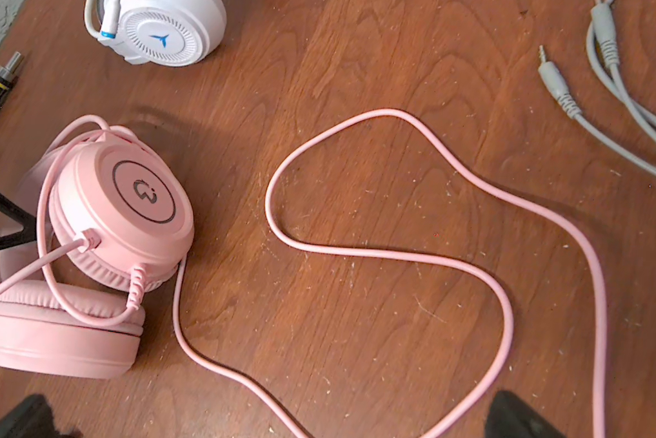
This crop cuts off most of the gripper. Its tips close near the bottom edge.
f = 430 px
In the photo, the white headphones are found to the left of the gripper.
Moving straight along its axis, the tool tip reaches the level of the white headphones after 29.2 cm.
